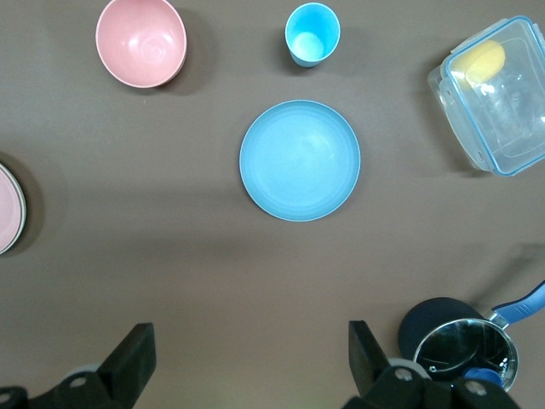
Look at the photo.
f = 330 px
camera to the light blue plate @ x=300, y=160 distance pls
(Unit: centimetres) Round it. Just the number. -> 56
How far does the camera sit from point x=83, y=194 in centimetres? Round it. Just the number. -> 58
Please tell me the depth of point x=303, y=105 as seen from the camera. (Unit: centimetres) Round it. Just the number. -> 54
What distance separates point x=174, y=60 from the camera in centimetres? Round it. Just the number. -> 53
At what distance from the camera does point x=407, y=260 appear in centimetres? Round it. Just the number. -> 59
